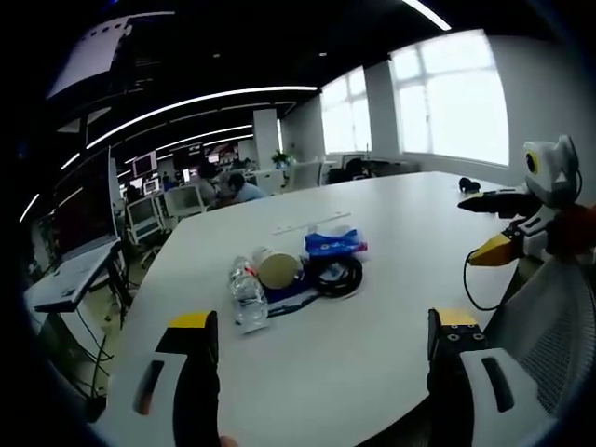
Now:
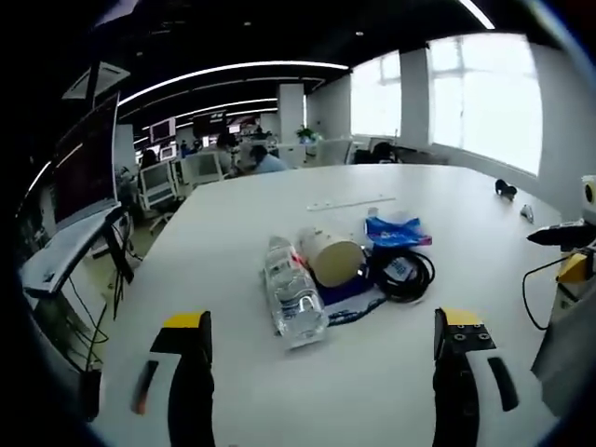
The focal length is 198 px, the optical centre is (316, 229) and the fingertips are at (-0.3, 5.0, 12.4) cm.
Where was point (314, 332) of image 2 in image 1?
[261, 321]
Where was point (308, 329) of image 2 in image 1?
[256, 318]
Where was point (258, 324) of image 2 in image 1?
[225, 318]
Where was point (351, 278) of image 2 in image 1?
[291, 282]
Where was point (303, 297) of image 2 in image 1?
[253, 296]
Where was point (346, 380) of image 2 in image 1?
[282, 352]
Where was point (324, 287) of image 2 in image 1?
[270, 289]
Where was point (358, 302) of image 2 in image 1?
[298, 298]
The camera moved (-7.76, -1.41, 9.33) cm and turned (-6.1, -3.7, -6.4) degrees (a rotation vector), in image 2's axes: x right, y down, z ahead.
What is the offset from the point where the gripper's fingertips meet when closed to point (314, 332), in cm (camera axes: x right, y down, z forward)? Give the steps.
Same point in image 1: (261, 321)
Lens distortion: too large to triangulate
Depth by eye ≈ 20.0 cm
Right of the camera ≈ -0.2 cm
Down from the camera ≈ 11.6 cm
From the fingertips = (right, down, depth) − fingertips = (-0.2, 11.6, 20.0) − (-0.3, 5.0, 12.4) = (0.1, 6.6, 7.6) cm
Between the fingers? no
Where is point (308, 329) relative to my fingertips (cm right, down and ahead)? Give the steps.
Same point in image 1: (256, 318)
Lens distortion: too large to triangulate
Depth by eye ≈ 19.7 cm
Right of the camera ≈ -0.8 cm
Down from the camera ≈ 10.9 cm
From the fingertips = (right, down, depth) − fingertips = (-0.8, 10.9, 19.7) − (-0.3, 5.0, 12.4) = (-0.5, 5.9, 7.3) cm
Between the fingers? no
